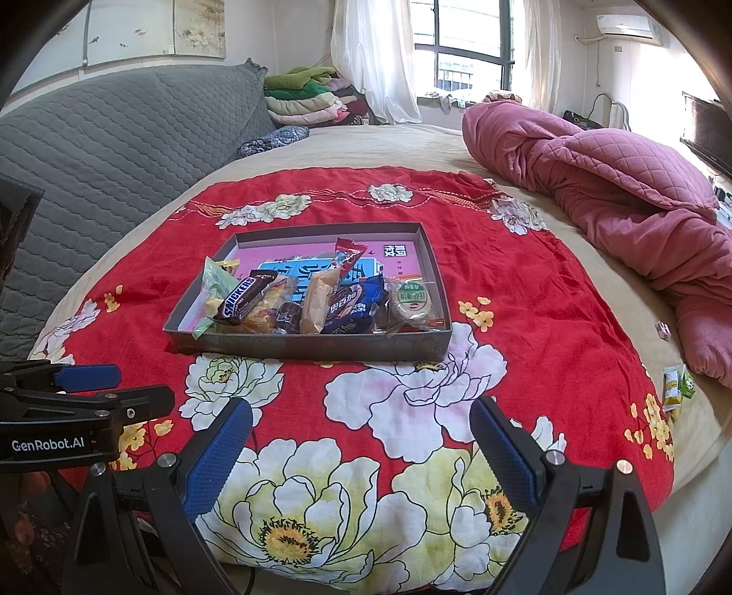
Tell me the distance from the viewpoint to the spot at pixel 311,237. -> Around 0.412 m.
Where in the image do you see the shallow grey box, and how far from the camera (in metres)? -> 311,345, 0.246 m
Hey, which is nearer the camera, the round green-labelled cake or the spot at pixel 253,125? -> The round green-labelled cake.
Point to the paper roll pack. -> Paper roll pack not found.
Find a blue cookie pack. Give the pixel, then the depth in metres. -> 353,308, 0.243 m
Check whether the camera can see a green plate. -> No.
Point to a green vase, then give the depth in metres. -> Not in view.
